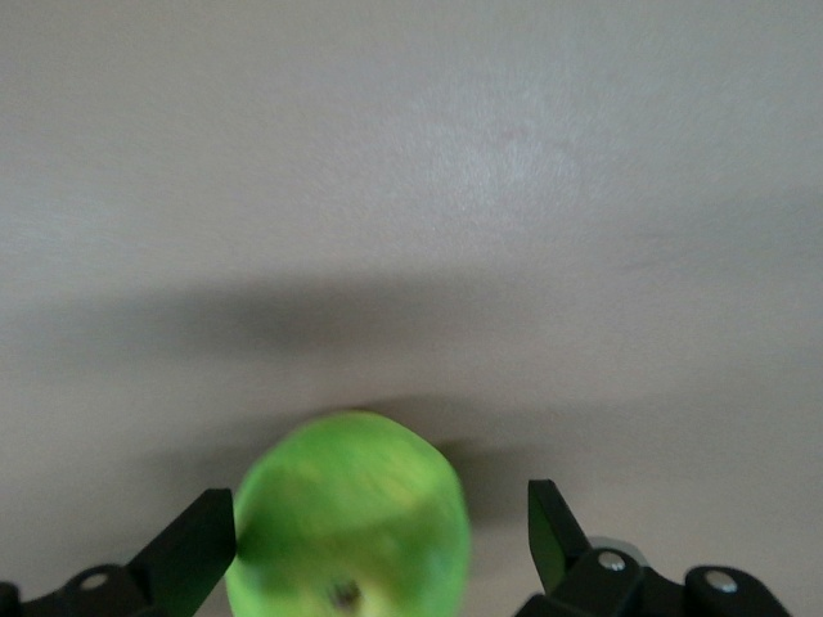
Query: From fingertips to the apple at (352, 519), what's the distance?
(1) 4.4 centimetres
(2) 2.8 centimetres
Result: 2
